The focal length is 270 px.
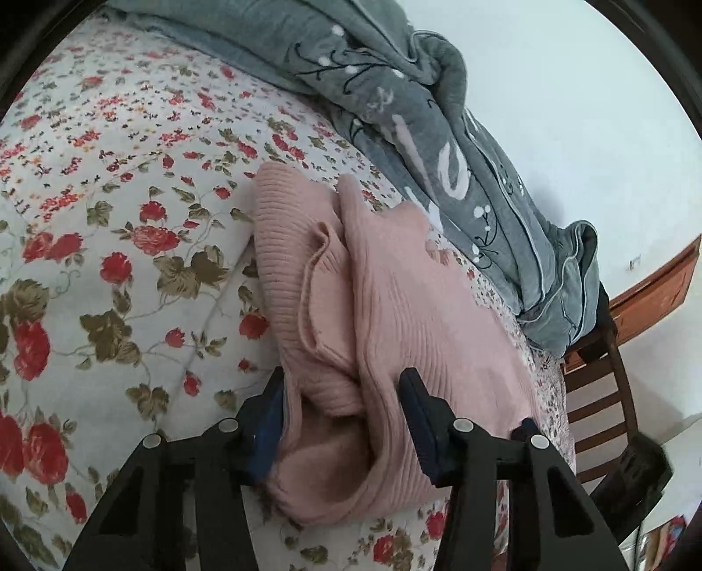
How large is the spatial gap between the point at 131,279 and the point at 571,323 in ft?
2.80

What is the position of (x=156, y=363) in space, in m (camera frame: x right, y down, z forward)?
(-0.069, 0.021, 0.079)

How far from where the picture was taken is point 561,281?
539 millimetres

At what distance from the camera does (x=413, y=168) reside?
1.162ft

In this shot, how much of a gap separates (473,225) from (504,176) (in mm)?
143

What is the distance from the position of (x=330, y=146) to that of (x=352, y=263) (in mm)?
231

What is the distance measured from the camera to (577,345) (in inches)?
28.39

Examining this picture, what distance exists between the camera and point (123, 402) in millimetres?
63

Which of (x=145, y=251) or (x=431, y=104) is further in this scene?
(x=431, y=104)

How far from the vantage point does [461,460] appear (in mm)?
64

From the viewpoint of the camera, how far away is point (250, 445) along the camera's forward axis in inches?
2.67

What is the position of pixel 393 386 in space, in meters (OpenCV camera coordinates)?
(0.019, 0.032, 0.103)

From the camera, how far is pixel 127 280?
0.08 m

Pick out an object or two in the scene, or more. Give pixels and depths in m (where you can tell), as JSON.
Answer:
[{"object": "pink sweater", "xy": [395, 308], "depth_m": 0.129}, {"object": "wooden chair", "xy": [623, 379]}]

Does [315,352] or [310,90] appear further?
[310,90]

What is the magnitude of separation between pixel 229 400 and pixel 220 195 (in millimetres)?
112

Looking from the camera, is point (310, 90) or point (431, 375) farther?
point (310, 90)

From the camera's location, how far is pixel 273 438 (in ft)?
0.26
